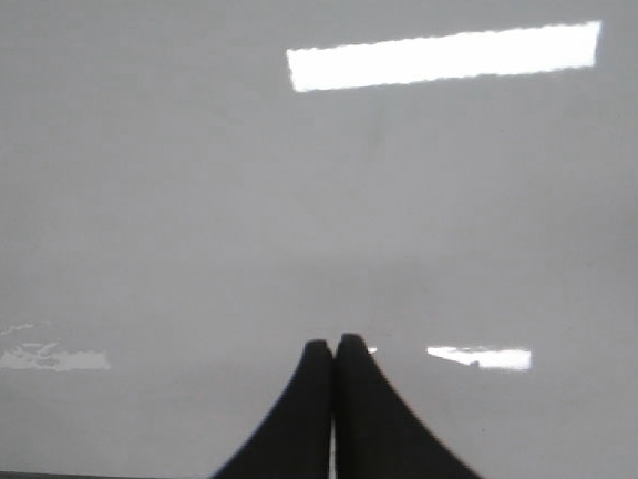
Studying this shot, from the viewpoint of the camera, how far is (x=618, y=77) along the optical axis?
1.040 feet

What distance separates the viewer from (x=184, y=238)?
35.3 centimetres

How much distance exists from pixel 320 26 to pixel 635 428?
303 mm

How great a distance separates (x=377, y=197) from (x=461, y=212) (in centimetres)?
5.2

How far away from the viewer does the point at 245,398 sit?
335mm

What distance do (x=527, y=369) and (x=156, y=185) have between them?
0.843ft

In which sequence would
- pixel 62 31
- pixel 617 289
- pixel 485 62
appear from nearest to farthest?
pixel 617 289 < pixel 485 62 < pixel 62 31

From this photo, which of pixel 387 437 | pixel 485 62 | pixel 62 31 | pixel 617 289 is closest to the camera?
pixel 387 437

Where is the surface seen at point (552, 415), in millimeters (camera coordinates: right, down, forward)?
(132, 100, 308)

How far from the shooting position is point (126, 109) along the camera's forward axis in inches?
14.54

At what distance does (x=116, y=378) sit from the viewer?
35.0 cm

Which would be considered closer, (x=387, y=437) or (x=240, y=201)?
(x=387, y=437)

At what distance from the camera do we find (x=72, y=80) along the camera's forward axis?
378mm

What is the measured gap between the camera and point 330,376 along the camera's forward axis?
0.096 meters

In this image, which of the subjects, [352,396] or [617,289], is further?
[617,289]

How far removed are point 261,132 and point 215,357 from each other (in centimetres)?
14.5

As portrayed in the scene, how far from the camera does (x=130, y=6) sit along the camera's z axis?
37.4 cm

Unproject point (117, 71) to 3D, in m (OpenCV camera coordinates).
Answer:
(-0.136, -0.114, 0.372)

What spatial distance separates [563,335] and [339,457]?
0.253 m

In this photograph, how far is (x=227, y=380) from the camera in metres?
0.338

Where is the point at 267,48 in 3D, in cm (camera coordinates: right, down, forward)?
(-3.4, -12.5, 35.5)

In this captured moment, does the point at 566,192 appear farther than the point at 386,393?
Yes

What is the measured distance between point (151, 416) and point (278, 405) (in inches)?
11.29
